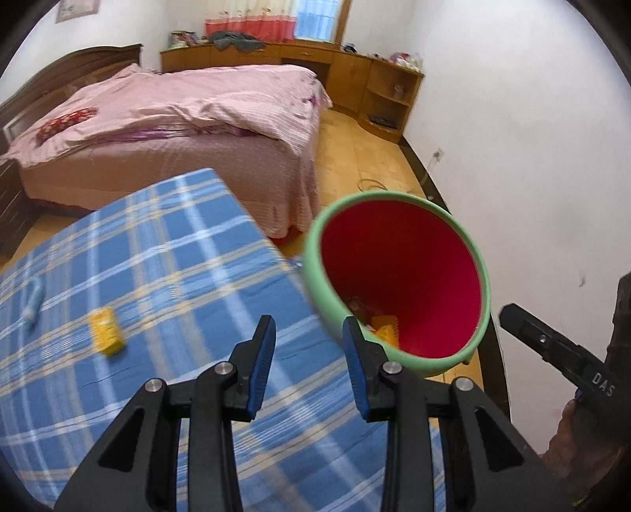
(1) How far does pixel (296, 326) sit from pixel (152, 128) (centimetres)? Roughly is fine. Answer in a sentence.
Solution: Going straight from pixel (152, 128) to pixel (296, 326) covers 88 centimetres.
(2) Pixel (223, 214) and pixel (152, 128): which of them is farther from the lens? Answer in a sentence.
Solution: Of the two, pixel (223, 214) and pixel (152, 128), the farther is pixel (152, 128).
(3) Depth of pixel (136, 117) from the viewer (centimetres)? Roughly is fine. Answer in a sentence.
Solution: The camera sees pixel (136, 117) at a depth of 62 centimetres.
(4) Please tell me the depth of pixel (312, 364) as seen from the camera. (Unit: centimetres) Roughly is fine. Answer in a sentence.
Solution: The depth of pixel (312, 364) is 19 centimetres.
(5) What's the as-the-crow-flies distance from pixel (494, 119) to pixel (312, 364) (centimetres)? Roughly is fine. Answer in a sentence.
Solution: As the crow flies, pixel (494, 119) to pixel (312, 364) is 137 centimetres.
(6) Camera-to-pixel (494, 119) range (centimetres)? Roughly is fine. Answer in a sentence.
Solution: The z-distance from the camera to pixel (494, 119) is 81 centimetres.
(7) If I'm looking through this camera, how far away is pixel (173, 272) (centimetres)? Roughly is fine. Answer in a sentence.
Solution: The range from the camera to pixel (173, 272) is 22 centimetres.
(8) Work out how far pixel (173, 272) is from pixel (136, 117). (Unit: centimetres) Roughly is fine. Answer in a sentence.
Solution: Pixel (136, 117) lies at a distance from pixel (173, 272) of about 86 centimetres.
